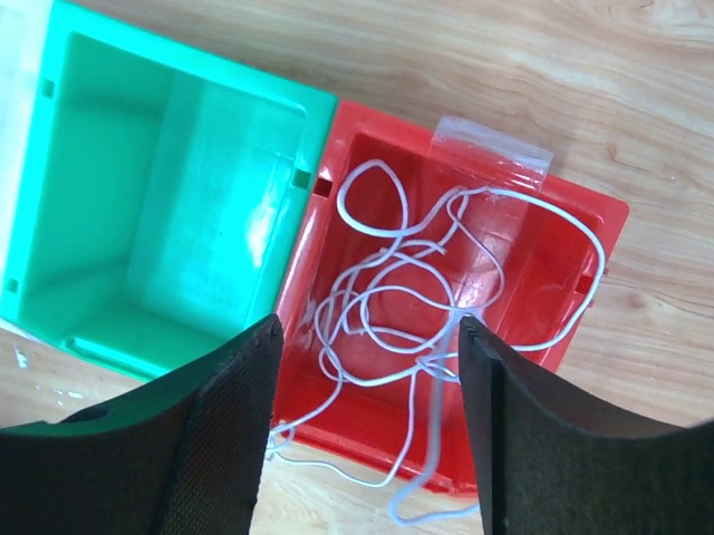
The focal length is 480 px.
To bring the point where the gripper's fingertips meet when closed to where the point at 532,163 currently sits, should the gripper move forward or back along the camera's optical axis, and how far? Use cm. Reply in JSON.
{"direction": "forward", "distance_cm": 2.6}

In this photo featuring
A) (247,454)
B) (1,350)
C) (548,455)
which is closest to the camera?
(548,455)

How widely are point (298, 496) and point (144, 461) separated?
28.0 cm

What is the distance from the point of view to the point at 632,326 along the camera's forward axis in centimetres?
25.8

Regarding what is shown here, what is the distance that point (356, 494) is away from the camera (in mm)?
309

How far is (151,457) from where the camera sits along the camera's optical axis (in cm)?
6.8

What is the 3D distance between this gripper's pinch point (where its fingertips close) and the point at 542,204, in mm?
84

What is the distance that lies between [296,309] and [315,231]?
0.035m

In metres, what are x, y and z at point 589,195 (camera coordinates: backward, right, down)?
(-0.176, 0.089, -0.027)

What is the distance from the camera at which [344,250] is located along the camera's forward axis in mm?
266

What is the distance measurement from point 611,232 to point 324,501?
0.246 m

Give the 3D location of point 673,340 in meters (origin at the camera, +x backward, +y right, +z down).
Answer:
(-0.256, 0.177, 0.041)

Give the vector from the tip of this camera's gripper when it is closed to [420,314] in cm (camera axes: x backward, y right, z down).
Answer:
(-12.4, 3.2, 0.8)

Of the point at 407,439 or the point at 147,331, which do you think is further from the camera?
the point at 147,331

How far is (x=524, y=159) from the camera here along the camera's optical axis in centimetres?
17.6

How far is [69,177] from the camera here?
0.741 ft

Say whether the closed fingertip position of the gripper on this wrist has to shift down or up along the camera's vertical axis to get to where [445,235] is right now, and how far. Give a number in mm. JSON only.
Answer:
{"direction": "up", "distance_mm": 36}

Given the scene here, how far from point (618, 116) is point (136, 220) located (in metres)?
0.275

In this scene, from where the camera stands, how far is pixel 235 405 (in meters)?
0.104

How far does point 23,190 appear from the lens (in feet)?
0.704

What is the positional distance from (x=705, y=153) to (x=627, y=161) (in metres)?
0.039

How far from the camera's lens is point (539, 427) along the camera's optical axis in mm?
69

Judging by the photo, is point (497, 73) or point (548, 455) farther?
point (497, 73)

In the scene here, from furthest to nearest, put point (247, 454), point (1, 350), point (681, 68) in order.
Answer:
point (1, 350) → point (681, 68) → point (247, 454)

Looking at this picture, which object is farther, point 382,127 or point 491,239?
point 491,239

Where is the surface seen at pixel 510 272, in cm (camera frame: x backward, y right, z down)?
(-26.0, 8.5, 0.3)

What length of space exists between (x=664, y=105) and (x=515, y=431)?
0.754ft
